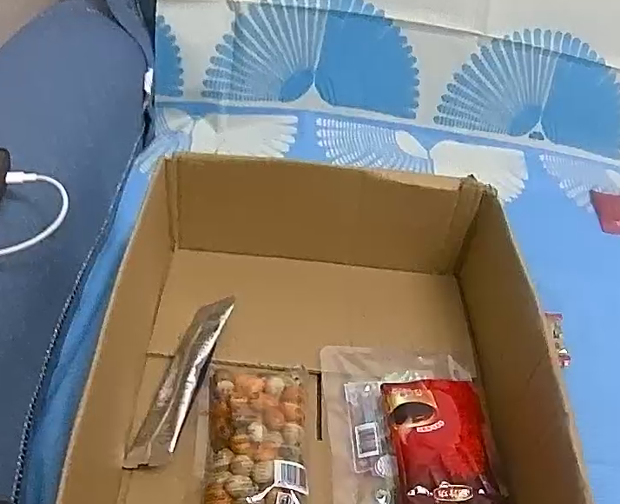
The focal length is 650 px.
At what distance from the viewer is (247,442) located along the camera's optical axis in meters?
0.407

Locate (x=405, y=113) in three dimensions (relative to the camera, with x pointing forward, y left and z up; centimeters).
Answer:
(82.2, -12.5, 18.1)

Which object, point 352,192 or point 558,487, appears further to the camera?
point 352,192

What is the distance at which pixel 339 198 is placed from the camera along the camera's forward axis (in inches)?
21.81

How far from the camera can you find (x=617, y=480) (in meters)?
0.461

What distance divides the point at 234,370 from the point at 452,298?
0.214 metres

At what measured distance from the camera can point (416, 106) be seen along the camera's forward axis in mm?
817

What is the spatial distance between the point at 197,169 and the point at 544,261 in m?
0.382

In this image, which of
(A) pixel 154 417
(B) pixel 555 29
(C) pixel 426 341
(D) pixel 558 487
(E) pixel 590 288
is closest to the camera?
(D) pixel 558 487

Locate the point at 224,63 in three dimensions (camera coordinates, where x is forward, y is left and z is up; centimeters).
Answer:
(78.0, 10.2, 23.8)

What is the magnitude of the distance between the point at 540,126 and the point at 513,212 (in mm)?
165

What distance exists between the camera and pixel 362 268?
1.952ft

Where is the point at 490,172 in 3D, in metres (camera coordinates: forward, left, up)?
(0.793, -0.227, 0.104)

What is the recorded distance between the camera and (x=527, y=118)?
819 mm

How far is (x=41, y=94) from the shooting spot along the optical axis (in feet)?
1.873

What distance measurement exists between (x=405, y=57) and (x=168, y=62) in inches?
11.44

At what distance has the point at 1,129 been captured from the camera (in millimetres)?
506

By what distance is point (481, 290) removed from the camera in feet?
1.734

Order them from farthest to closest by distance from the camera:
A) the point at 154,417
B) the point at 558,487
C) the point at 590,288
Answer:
the point at 590,288 > the point at 154,417 > the point at 558,487

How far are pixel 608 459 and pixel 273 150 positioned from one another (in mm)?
517

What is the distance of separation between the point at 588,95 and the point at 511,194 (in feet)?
0.644

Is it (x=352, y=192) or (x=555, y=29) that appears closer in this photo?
(x=352, y=192)

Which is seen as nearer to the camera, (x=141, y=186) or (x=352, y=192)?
(x=352, y=192)
